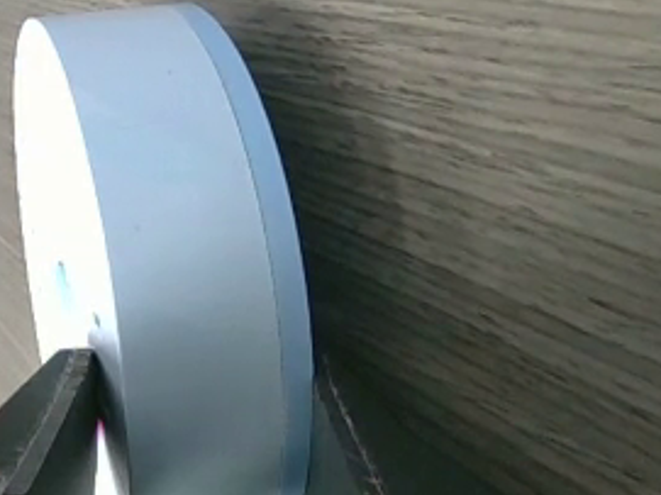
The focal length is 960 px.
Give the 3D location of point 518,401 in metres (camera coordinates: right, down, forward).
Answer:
(0.024, 0.020, 0.128)

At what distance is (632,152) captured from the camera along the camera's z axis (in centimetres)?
10.9

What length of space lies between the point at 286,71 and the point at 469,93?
44mm

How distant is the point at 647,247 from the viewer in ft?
0.358

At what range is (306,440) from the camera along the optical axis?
5.24 inches

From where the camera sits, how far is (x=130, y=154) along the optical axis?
0.126m

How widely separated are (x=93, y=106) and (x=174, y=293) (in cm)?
2.9

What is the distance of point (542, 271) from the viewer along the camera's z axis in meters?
0.122

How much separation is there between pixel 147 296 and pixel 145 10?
0.166ft

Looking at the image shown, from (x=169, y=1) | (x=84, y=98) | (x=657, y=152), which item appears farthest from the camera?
(x=169, y=1)

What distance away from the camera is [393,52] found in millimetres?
140

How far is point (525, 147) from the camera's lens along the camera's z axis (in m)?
0.121

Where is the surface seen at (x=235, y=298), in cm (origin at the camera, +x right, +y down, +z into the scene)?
(-1.3, 0.7, 12.5)

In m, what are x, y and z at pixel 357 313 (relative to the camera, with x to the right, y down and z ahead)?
(0.004, 0.011, 0.156)

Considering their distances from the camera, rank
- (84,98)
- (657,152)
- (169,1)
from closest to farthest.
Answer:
(657,152) → (84,98) → (169,1)

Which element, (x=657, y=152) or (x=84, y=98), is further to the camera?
(x=84, y=98)

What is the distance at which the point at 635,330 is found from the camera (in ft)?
0.367

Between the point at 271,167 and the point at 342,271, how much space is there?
0.032 metres

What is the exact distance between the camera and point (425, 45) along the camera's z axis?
134mm

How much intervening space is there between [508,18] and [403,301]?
0.148 feet
